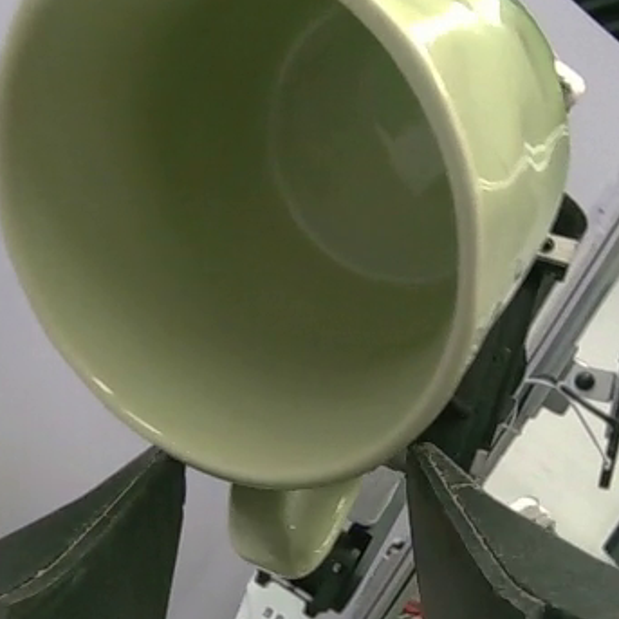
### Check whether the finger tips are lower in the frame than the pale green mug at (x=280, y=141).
Yes.

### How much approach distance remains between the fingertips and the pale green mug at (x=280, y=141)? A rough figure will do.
0.08 metres along the approach axis.

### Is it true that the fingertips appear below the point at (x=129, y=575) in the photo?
No.

